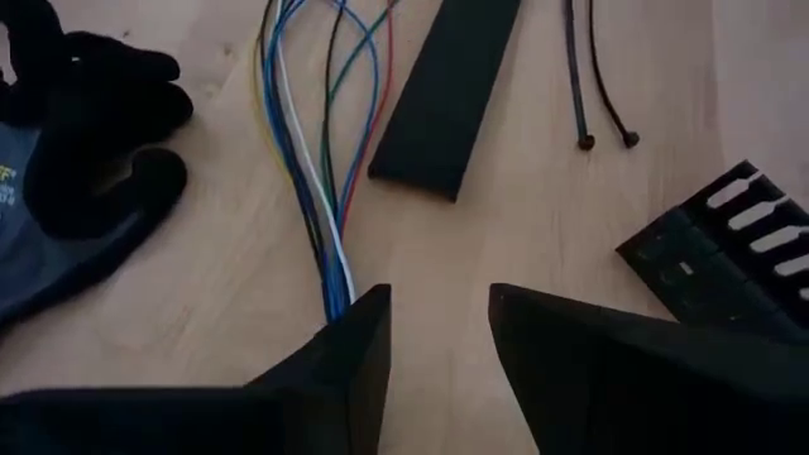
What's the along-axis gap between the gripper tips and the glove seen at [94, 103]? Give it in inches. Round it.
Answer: 4
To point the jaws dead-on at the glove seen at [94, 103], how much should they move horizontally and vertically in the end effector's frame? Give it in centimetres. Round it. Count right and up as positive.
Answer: [-16, 5]
